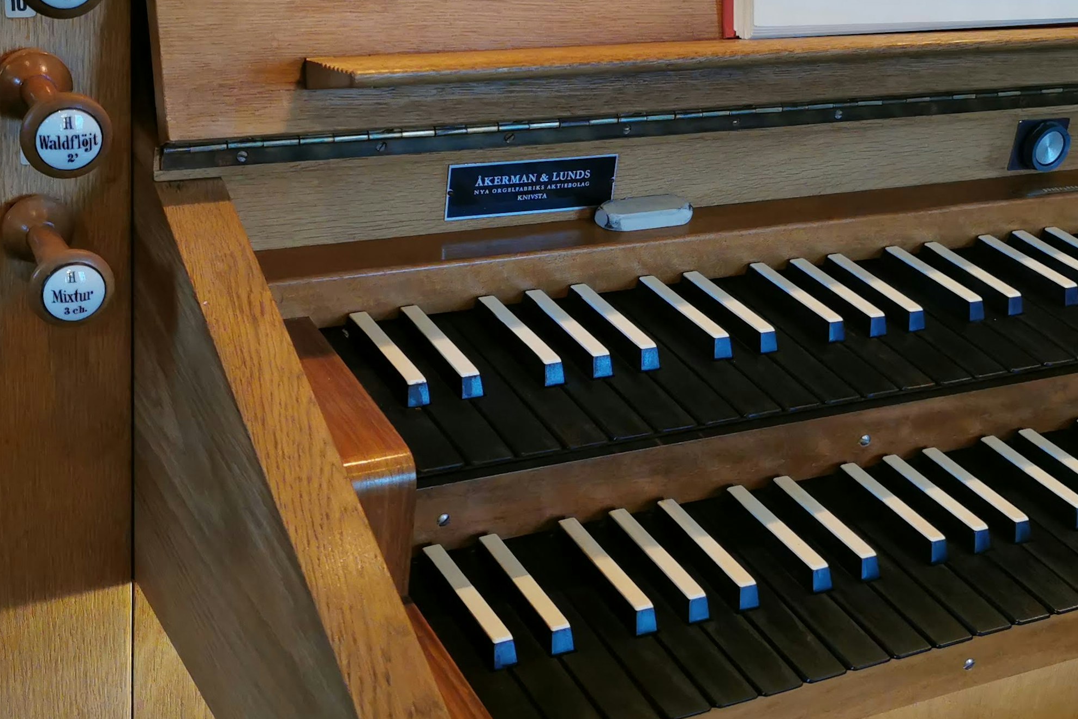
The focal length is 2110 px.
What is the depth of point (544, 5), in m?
1.085
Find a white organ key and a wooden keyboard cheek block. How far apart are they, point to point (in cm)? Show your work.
White organ key: at (532, 595), depth ≈ 100.0 cm
Wooden keyboard cheek block: at (285, 591), depth ≈ 90.5 cm
Gap in the image plane ≈ 10.6 cm
Depth gap = 100.0 - 90.5 = 9.5 cm
Straight-line distance = √(gap in the image plane² + depth gap²) = √(10.6² + 9.5²) = 14.2 cm
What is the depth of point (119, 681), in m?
1.179
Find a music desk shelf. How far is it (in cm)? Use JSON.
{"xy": [829, 46], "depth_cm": 111.6}
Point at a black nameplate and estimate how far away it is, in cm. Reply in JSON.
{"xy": [527, 186], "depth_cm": 112.8}
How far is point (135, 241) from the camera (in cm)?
105.4
